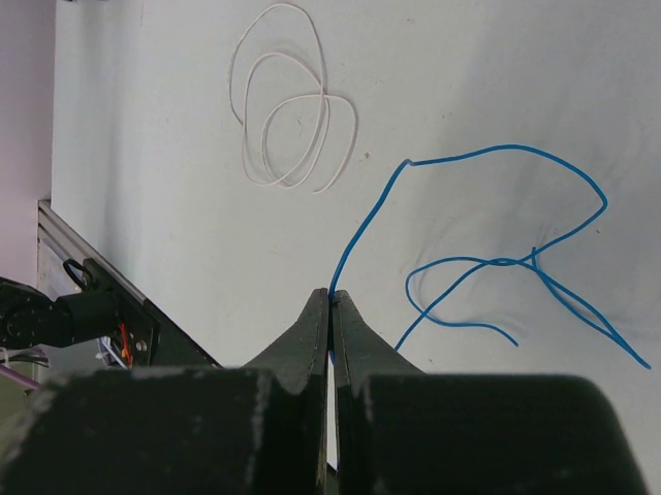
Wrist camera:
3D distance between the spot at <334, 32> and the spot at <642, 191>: 216 millimeters
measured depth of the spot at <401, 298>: 274 millimeters
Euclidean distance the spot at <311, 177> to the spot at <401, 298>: 115 millimeters
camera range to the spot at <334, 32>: 284 millimeters
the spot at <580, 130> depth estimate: 199 millimeters
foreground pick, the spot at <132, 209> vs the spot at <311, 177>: the spot at <311, 177>
